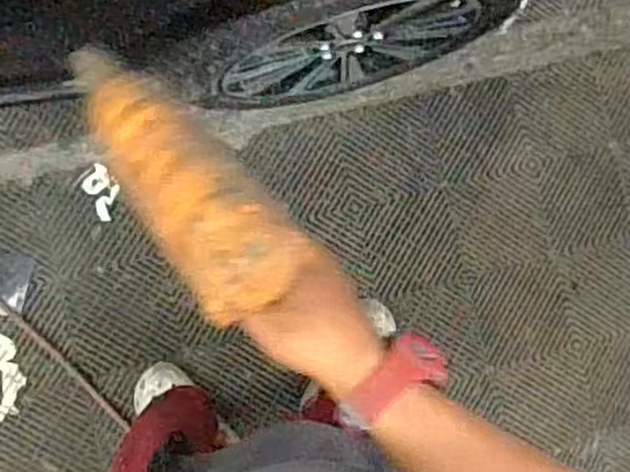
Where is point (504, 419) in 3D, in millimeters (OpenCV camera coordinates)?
(401, 388, 1503)

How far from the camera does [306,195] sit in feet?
4.95

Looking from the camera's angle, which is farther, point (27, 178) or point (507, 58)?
point (507, 58)

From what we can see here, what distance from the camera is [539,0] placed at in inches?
59.75

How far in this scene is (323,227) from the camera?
1.51 m

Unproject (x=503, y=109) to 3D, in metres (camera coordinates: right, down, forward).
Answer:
(0.408, -0.274, 1.533)

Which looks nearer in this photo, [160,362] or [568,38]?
[160,362]

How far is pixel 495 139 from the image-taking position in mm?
1543

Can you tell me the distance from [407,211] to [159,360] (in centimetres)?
59.7

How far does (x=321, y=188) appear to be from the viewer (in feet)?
4.95

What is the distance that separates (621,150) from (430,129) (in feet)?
1.46

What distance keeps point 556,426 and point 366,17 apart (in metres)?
0.94

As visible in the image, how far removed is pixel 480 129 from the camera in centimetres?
153.5

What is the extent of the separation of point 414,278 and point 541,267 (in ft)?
0.91

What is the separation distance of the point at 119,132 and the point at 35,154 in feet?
3.31

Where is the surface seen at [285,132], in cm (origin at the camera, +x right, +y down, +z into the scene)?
(-6.1, -21.4, 146.7)

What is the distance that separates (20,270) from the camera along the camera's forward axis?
4.526 feet

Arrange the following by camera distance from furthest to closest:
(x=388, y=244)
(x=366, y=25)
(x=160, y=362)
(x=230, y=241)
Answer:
(x=388, y=244) → (x=160, y=362) → (x=366, y=25) → (x=230, y=241)

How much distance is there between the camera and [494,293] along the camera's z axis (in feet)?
5.01

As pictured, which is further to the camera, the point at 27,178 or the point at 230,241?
the point at 27,178

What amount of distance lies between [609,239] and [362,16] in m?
0.80

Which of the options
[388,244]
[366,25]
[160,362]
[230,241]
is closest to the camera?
[230,241]

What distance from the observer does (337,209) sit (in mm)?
1516
